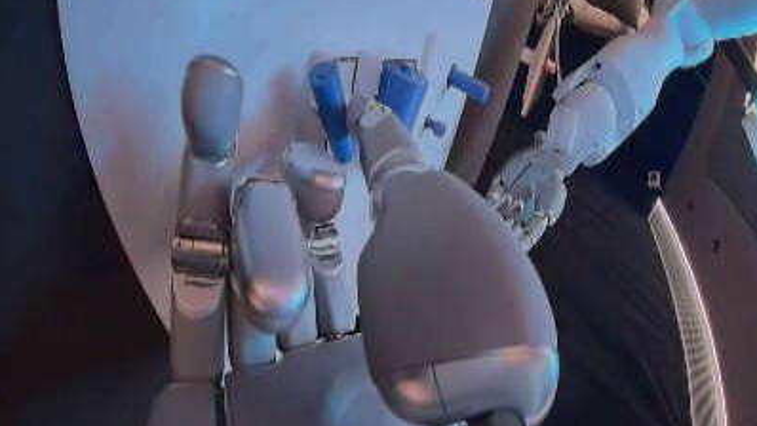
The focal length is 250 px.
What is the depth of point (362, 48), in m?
0.154
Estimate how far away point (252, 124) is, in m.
0.118
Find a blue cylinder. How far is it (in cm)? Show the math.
Pixel: (404, 86)
Endpoints: (380, 86), (421, 100)
Size in the image = √((421 − 380)² + (100 − 86)²) = 43 px
True size ≈ 2.7 cm
Depth = focal length × true size ÷ size in the image = 250 × 2.7 ÷ 43 = 15.7 cm
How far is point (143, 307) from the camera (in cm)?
9.9
